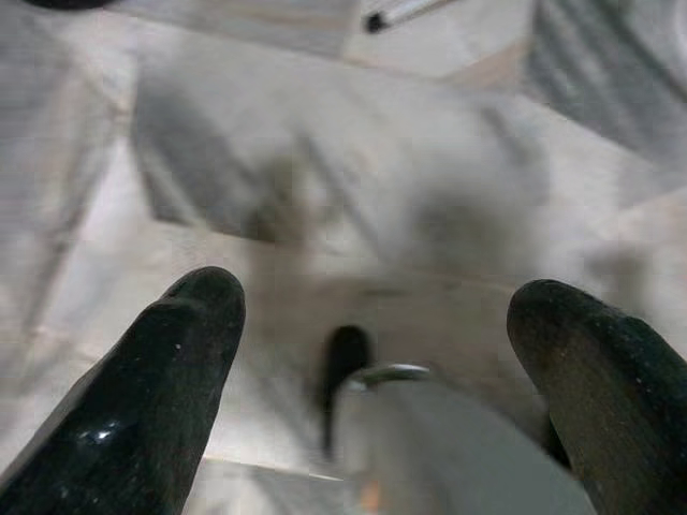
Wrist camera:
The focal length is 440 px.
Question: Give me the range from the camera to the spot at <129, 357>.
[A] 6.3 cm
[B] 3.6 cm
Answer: [A]

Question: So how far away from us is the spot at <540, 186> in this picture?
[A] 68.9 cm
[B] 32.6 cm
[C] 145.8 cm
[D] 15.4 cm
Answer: [A]

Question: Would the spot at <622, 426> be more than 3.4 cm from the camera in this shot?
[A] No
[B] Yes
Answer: [B]

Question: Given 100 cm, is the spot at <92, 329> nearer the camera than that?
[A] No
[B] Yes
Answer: [B]

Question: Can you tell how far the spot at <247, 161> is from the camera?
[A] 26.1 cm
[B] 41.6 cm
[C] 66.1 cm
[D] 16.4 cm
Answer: [C]

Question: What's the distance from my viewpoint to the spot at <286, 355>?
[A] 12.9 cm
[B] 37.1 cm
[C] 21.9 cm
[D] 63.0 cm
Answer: [D]

